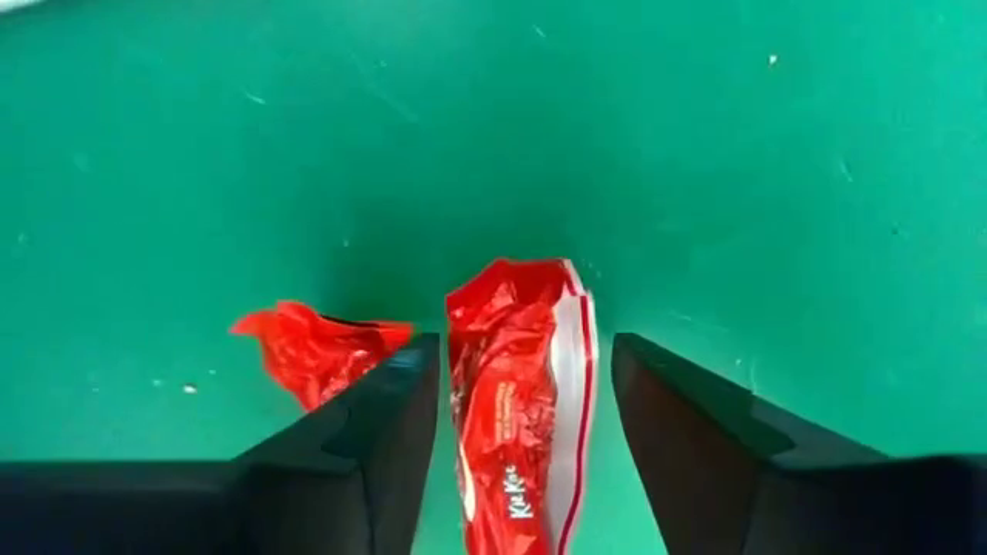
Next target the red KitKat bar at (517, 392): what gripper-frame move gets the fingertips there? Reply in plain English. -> The move is 0.006m to the left, 0.000m down and 0.012m back.
